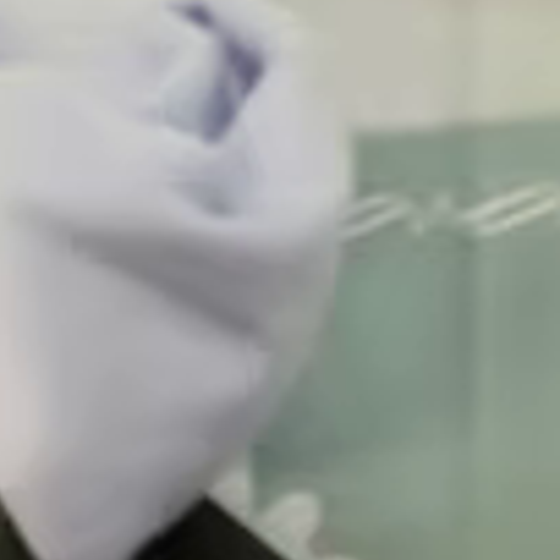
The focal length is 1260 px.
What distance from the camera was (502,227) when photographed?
29.0cm

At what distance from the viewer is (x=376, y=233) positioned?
306 millimetres

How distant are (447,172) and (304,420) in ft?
0.25

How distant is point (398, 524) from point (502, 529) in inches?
1.02

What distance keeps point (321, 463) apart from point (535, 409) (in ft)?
0.19

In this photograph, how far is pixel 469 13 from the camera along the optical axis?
0.923 ft

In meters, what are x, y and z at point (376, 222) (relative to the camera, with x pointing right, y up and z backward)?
(0.022, 0.014, -0.306)

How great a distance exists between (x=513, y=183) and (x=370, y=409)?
2.65 inches

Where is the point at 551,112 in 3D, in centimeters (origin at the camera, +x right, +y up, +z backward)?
(5.7, 3.6, -27.9)

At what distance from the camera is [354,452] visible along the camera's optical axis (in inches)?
12.69

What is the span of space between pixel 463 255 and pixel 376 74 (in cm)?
4.6

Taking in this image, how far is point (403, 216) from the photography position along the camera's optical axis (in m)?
0.30

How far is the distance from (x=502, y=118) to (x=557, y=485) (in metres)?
0.08

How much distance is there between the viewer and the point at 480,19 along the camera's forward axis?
0.28m

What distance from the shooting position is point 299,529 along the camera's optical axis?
0.33 m

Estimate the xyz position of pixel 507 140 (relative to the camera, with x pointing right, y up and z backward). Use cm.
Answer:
(4.9, 3.1, -28.5)

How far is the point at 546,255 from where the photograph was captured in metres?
0.29

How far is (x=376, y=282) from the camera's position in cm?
30.9
